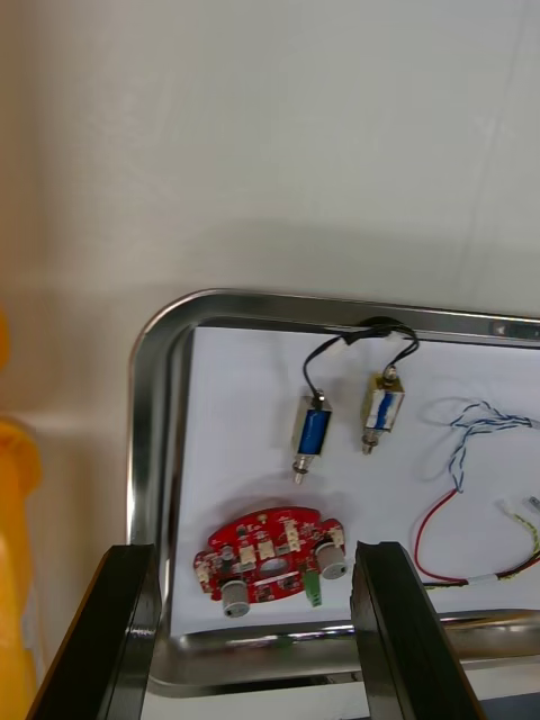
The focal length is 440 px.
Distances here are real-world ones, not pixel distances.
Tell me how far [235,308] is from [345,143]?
0.092 metres

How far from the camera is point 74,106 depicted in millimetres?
177

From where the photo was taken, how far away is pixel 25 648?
0.615 ft

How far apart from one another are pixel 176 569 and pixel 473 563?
20.9 cm

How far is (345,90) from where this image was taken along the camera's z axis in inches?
7.55

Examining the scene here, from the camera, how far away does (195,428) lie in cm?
23.4

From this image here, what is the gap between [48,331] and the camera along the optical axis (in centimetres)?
20.7

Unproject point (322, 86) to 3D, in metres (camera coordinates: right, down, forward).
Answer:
(0.027, -0.114, 0.189)

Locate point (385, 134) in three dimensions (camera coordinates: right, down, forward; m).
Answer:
(0.058, -0.098, 0.201)

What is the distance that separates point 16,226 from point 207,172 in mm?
86

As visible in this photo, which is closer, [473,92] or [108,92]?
[108,92]

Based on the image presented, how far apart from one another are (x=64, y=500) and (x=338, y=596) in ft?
0.631

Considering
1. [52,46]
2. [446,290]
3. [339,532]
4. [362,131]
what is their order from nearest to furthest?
1. [52,46]
2. [362,131]
3. [446,290]
4. [339,532]

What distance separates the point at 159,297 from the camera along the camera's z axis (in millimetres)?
210

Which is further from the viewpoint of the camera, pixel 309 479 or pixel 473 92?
pixel 309 479

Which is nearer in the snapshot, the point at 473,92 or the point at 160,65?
the point at 160,65

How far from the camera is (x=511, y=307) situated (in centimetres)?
24.4

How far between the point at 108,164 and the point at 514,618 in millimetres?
412

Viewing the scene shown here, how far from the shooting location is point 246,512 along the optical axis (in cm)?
26.1

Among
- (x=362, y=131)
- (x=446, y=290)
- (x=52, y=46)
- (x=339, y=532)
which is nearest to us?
(x=52, y=46)

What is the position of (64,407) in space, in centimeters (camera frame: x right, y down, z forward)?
(-9.8, 3.0, 22.2)

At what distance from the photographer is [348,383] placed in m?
0.241

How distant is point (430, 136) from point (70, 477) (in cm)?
24.9
